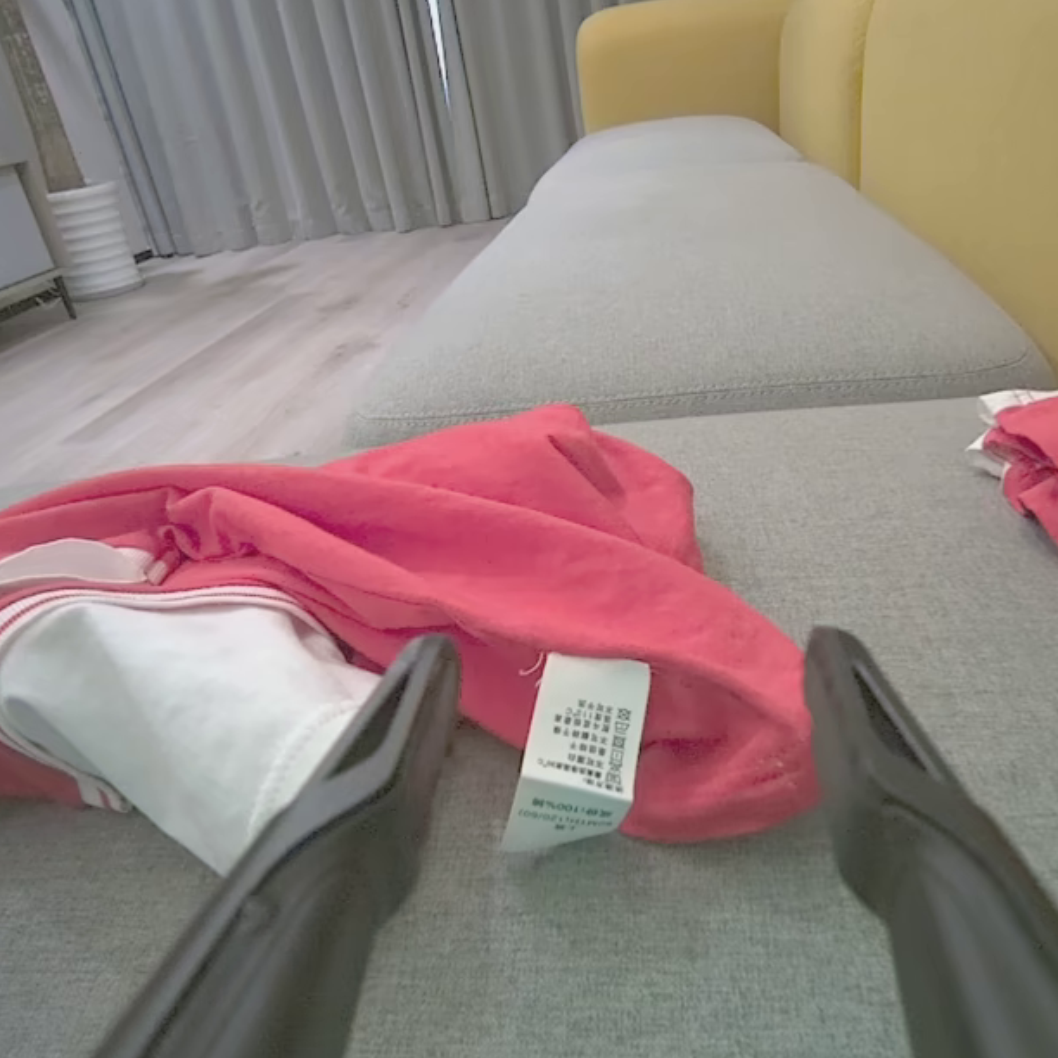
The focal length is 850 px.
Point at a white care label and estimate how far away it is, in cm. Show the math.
Location: (590, 709)
Endpoints: (562, 842), (605, 658)
Size in pixels = sqrt((605 - 562)^2 + (842 - 658)^2) = 189 px
Real size: about 4.4 cm
Distance = focal length * real size / size in pixels = 850 * 4.4 / 189 = 19.8 cm
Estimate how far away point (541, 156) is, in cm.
338.1
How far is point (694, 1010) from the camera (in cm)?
17.5
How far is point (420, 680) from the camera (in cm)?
9.4
